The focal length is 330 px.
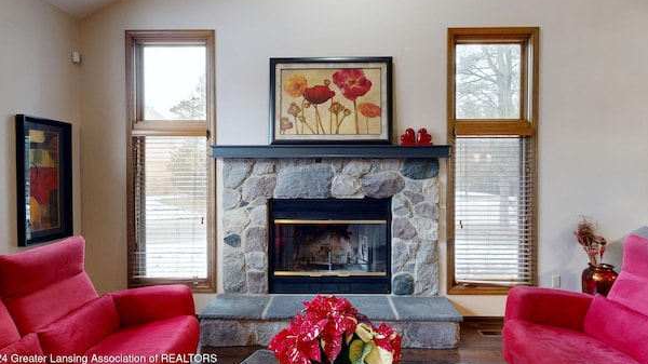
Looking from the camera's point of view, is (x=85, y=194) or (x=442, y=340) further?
(x=85, y=194)

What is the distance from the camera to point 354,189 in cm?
308

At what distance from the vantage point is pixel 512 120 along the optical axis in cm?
317

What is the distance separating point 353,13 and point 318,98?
0.88m

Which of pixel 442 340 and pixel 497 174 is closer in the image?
pixel 442 340

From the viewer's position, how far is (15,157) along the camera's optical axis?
8.32 ft

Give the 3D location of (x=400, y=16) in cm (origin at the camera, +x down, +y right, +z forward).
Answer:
(-156, 72, 312)

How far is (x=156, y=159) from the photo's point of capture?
325cm

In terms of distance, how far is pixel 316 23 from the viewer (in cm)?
313

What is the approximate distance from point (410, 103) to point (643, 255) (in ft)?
6.52

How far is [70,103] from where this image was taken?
3113 millimetres

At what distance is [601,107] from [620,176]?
0.68 m

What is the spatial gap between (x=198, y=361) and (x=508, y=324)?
2238mm

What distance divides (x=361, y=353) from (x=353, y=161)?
2.07 meters

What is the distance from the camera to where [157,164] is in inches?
128

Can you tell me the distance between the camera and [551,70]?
3.10m

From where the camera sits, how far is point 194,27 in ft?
10.4

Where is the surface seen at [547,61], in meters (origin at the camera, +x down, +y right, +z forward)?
(-1.14, 2.10, 3.10)

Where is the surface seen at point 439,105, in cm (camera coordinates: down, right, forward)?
(-73, 109, 313)

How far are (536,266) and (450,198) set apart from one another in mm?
1033
